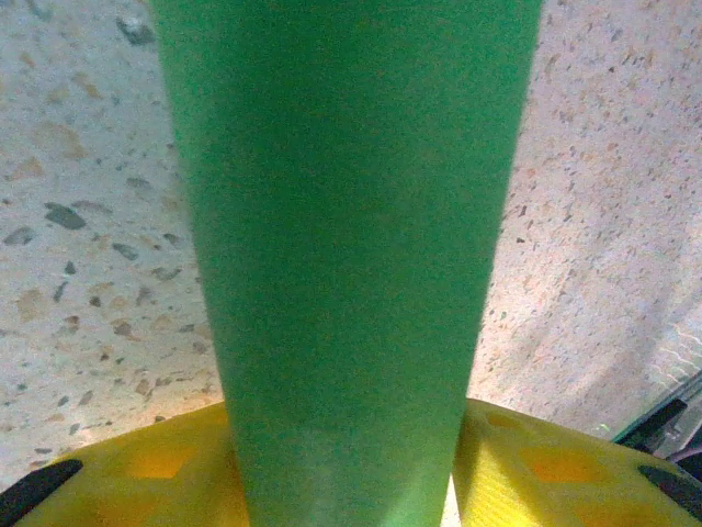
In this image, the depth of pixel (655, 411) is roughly 37.9 cm.
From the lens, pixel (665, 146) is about 14.3 cm away.
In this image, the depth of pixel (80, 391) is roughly 7.3 cm.
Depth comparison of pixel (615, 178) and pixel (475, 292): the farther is pixel (615, 178).
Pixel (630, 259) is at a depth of 17.4 cm.
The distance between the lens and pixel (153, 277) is 7.0 cm.
